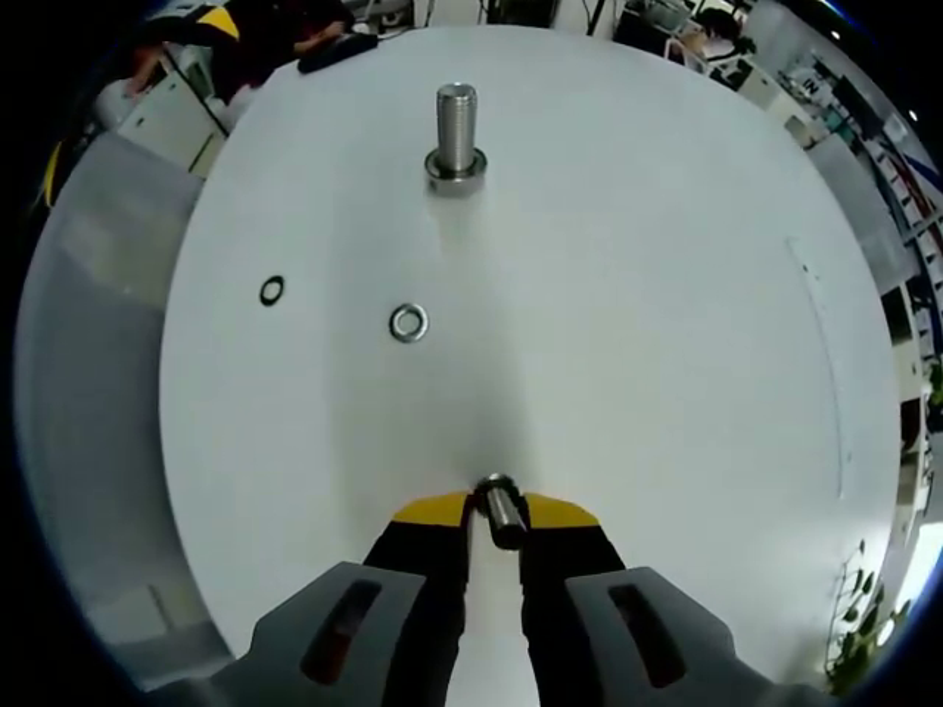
- less depth (the edge washer at 270,292 vs the large bolt at 457,134): large bolt
- required jaw opening for the inner washer at 410,320 (inches): 0.7
- 3D distance between the edge washer at 270,292 and the large bolt at 457,134 (inches): 5.2
